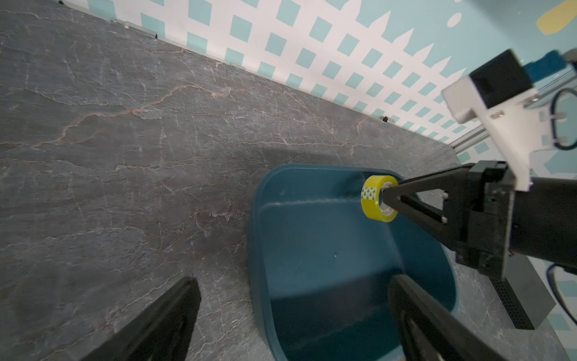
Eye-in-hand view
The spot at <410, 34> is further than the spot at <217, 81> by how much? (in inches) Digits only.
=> 2.4
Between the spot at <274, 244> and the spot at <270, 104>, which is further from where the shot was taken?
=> spot at <270, 104>
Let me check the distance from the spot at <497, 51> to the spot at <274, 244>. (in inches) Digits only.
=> 22.3
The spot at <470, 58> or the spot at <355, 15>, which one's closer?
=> spot at <355, 15>
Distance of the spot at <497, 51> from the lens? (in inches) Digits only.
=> 16.1
